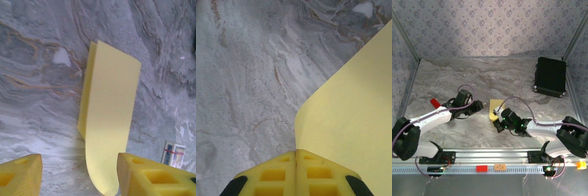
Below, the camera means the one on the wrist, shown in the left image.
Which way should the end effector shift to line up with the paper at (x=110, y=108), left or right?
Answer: right
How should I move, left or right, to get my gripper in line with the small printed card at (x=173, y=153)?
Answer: right
